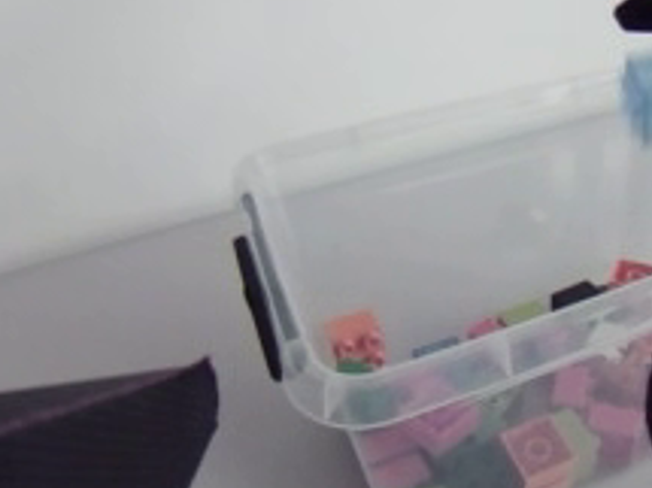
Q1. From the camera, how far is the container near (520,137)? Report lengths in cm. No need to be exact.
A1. ~39 cm

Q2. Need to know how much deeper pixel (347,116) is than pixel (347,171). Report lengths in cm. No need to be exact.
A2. ~28 cm

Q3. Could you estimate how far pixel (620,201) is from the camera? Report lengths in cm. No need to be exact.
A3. ~44 cm

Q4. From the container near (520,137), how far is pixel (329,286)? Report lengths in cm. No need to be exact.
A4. ~14 cm

